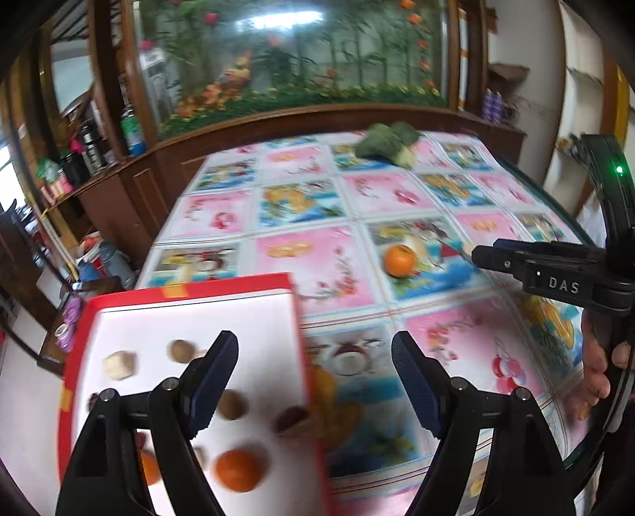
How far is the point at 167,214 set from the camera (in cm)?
129.9

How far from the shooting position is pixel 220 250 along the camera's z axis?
30.5cm

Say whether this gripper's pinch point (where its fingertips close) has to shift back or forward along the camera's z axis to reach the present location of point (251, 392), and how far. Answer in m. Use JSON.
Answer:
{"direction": "forward", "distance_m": 0.042}

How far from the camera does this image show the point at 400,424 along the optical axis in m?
0.151

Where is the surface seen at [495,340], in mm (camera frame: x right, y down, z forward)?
(177, 71, 184)

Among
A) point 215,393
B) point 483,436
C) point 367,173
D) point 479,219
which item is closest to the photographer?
point 215,393

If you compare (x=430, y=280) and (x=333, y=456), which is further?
(x=430, y=280)

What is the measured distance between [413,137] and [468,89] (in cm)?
139.4

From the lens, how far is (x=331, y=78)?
3.318ft

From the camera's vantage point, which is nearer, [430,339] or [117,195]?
[430,339]

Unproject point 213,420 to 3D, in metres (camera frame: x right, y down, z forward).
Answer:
(-0.079, 0.119, 0.153)

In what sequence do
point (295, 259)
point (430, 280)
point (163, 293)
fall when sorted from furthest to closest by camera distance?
point (295, 259), point (430, 280), point (163, 293)

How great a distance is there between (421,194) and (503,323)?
24.8 cm

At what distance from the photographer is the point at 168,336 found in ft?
0.673

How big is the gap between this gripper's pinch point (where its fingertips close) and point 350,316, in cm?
10.0

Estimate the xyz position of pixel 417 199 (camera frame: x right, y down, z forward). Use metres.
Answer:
(0.162, -0.109, 0.354)

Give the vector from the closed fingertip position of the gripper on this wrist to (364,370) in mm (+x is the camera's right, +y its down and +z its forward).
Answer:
(41, 49, 56)

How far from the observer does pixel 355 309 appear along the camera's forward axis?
0.753ft

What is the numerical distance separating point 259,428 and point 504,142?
5.947 feet

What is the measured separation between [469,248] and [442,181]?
20.7 centimetres

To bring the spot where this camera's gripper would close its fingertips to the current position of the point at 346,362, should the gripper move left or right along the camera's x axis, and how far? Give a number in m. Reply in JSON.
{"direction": "right", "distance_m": 0.027}

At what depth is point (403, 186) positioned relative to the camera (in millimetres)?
384

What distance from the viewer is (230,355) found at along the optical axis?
9.7 centimetres

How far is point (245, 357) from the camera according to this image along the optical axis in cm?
19.5

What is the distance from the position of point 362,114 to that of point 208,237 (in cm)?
115.7

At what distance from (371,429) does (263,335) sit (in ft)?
0.401

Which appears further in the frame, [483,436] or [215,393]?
[483,436]
